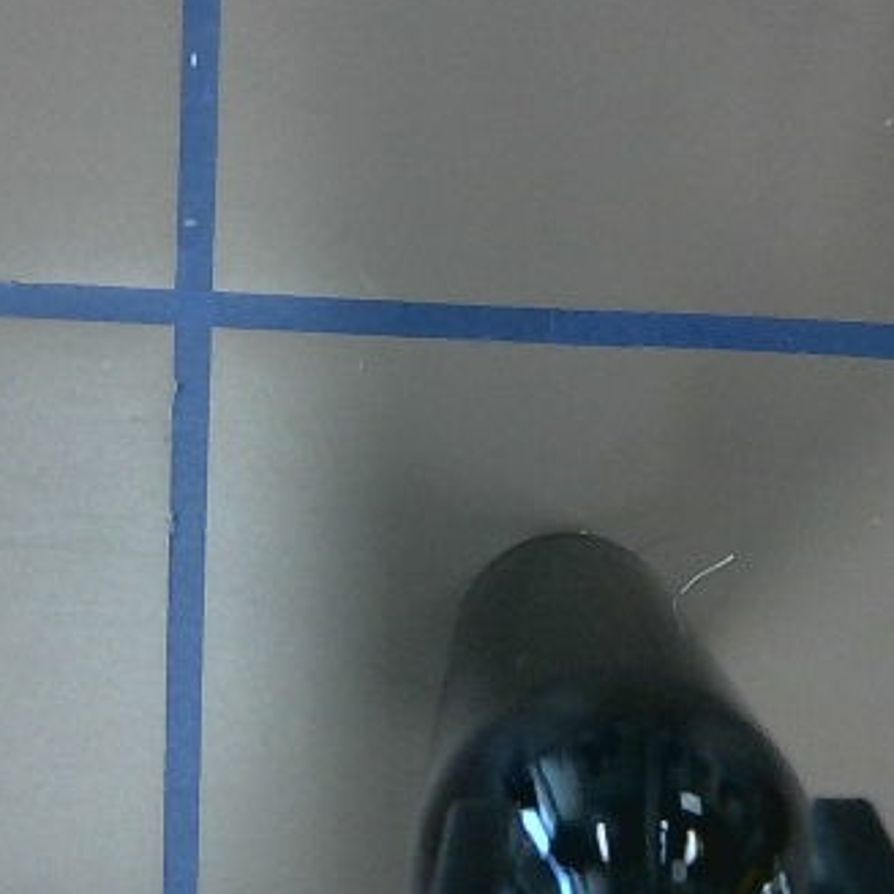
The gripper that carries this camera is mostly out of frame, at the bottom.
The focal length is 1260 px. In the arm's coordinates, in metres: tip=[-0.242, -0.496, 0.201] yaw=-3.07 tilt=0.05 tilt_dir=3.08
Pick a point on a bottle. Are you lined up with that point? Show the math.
Bottle: at (598, 778)
Spot straight below the gripper: (634, 782)
Offset right in the image: about -0.005 m
Offset up in the image: about -0.001 m
Image right, in the arm's axes = (cos(yaw), sin(yaw)) = (cos(-3.07), sin(-3.07)) = (-0.997, -0.072)
Image up, in the arm's axes = (-sin(yaw), cos(yaw)) = (0.072, -0.997)
Move = offset right * image right + offset up * image up = -0.005 * (-0.997, -0.072) + (-0.001) * (0.072, -0.997) = (0.005, 0.001) m
Target = tip + move = (-0.242, -0.496) + (0.005, 0.001) = (-0.237, -0.495) m
Distance to move = sqrt(0.005^2 + 0.001^2) = 0.005 m
Lined up (within 0.02 m)? 0.005 < 0.02, so yes
